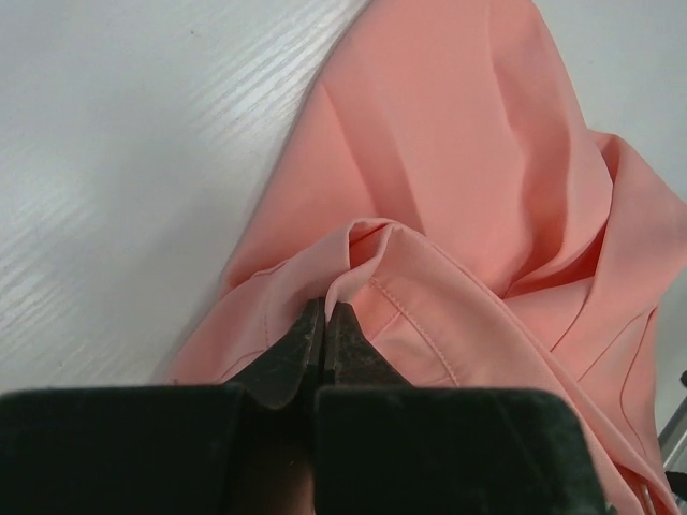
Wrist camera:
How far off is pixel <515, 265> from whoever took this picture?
I'd estimate 248 millimeters.

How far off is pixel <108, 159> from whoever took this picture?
I'd estimate 161 millimeters.

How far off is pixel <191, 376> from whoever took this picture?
I'd estimate 178 millimeters.

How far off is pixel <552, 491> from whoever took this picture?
I'd estimate 29 millimeters.

